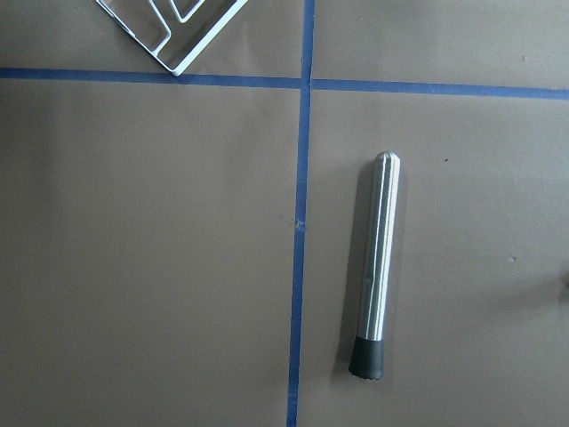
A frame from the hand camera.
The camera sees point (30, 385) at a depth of 39.3 cm.
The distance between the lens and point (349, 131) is 39.0 cm.
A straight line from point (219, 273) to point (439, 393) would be 24.2 cm long.
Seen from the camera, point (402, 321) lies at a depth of 39.6 cm.
